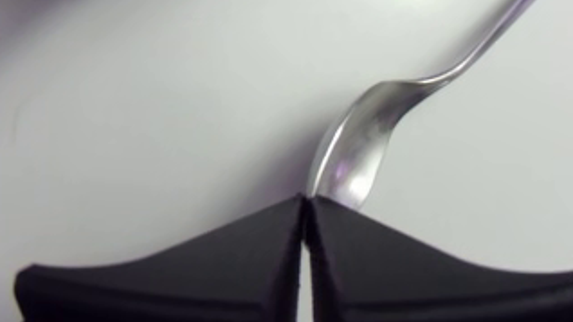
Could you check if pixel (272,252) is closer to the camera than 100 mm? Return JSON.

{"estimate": true}

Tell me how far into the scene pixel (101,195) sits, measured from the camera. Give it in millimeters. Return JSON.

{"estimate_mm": 135}

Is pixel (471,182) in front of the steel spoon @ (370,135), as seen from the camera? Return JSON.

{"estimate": false}

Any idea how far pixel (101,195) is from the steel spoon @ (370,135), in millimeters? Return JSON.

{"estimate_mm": 98}

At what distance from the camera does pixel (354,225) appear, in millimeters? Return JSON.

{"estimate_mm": 84}

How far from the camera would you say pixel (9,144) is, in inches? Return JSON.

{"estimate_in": 4.9}

